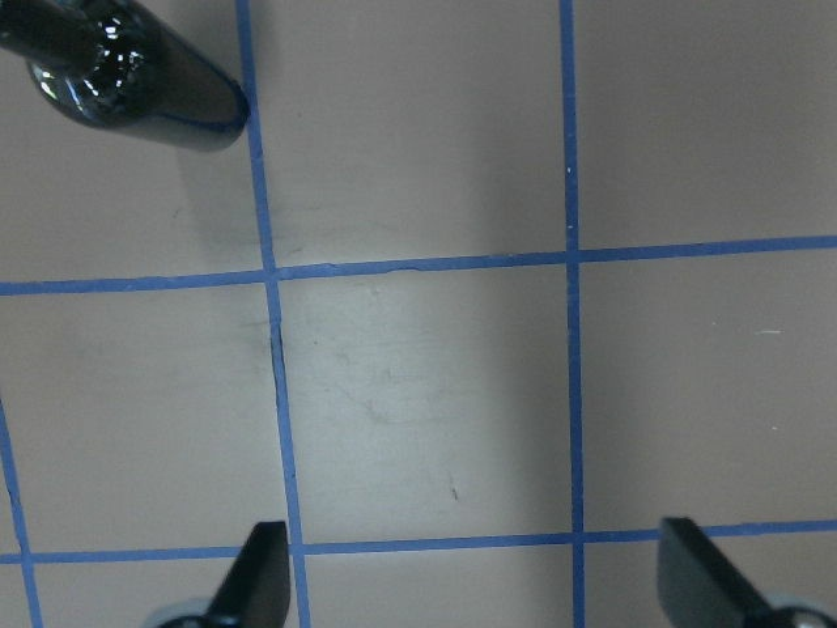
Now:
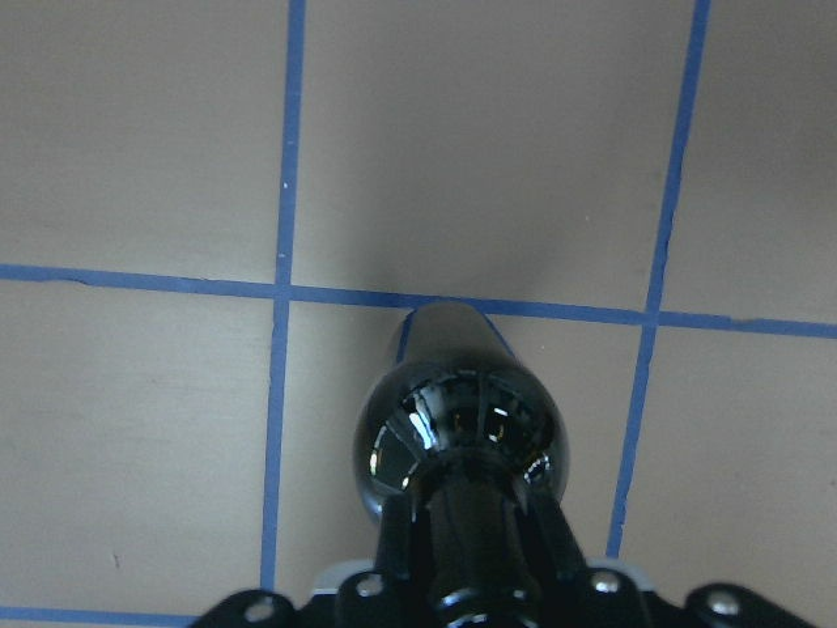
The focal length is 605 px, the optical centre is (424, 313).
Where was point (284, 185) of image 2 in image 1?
[568, 169]
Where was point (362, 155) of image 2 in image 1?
[629, 136]
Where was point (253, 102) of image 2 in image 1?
[539, 108]
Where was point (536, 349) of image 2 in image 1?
[786, 276]
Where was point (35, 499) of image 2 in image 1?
[387, 448]
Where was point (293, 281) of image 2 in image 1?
[581, 247]
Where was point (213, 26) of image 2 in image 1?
[505, 54]
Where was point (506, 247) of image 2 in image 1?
[753, 194]
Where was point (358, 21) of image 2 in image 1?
[618, 31]
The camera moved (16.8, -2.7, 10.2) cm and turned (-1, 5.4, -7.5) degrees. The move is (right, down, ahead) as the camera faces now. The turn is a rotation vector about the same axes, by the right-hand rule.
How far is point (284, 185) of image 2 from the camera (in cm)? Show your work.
Same point in image 1: (568, 169)
Lens distortion: small
With the camera's turn undone = (568, 169) rotated by (1, -5.4, 7.5) degrees = (527, 177)
Shift in x = 527 − 284 = 243 px
Pixels from centre = 527 − 424 = 103 px
Depth = (focal length × move right − pixels from centre × move ahead) ÷ shift = (605 × 16.8 − 103 × 10.2) ÷ 243 = (10164 − 1050.6) ÷ 243 = 9113.4 ÷ 243 = 37.5 cm
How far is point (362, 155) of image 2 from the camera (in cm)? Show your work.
Same point in image 1: (629, 136)
Lens distortion: small
With the camera's turn undone = (629, 136) rotated by (1, -5.4, 7.5) degrees = (589, 154)
Shift in x = 589 − 362 = 227 px
Pixels from centre = 589 − 424 = 165 px
Depth = (focal length × move right − pixels from centre × move ahead) ÷ shift = (605 × 16.8 − 165 × 10.2) ÷ 227 = (10164 − 1683) ÷ 227 = 8481 ÷ 227 = 37.4 cm
